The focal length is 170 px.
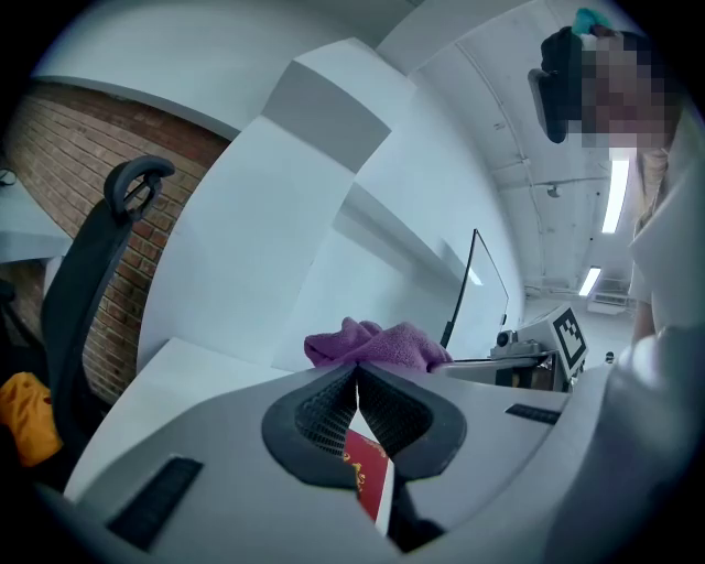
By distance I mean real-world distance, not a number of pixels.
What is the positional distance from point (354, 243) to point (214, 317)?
0.614 m

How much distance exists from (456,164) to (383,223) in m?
0.911

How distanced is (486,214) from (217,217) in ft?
6.504

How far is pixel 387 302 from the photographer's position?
2.911ft

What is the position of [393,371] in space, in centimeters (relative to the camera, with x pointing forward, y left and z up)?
(8.5, -2.3, -5.2)

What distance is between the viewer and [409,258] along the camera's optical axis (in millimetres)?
949

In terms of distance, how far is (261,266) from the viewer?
0.424 meters

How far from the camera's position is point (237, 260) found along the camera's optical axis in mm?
391

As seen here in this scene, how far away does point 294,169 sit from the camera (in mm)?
442

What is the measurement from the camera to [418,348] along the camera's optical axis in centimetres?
11.8

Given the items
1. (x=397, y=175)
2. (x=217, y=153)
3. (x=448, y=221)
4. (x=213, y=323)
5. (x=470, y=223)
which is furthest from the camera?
(x=470, y=223)

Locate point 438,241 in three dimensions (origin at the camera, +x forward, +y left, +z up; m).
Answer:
(0.858, -0.483, 0.215)

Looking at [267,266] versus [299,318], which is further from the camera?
[299,318]

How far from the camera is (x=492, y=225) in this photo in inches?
56.05

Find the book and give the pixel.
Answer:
(371,481)

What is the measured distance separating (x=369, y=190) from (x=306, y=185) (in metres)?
0.261

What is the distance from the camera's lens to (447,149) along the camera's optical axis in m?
0.936

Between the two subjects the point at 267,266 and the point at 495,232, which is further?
the point at 495,232
